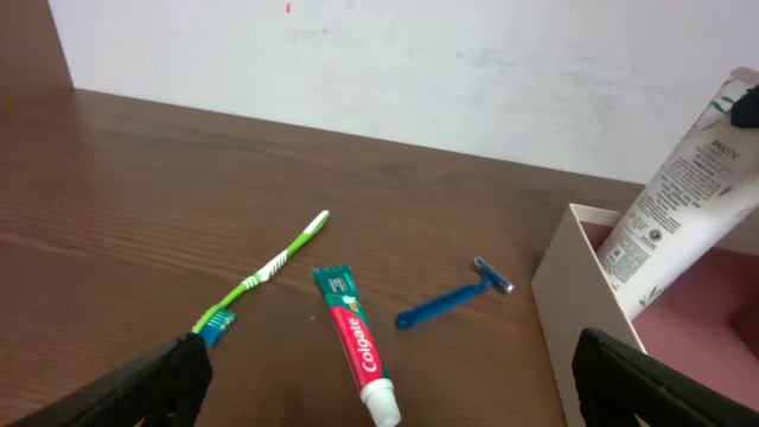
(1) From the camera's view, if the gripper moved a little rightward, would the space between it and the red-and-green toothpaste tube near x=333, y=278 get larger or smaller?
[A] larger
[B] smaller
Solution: A
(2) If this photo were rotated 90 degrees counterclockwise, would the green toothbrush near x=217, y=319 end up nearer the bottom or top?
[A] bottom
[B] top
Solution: A
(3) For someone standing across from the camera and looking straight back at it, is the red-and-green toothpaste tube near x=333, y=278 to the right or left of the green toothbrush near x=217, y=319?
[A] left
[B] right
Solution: A
